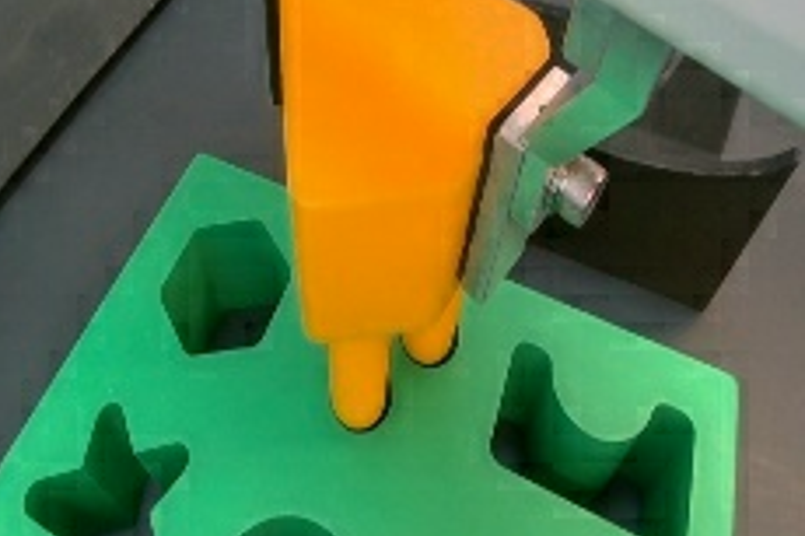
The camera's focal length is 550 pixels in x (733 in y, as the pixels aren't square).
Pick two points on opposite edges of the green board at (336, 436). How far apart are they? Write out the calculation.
True size ≈ 24.8 cm
Edge pixels: (22, 436), (733, 436)
Size in pixels = 733 − 22 = 711 px
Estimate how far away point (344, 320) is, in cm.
13.7
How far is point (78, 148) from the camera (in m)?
0.338
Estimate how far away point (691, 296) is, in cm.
25.6
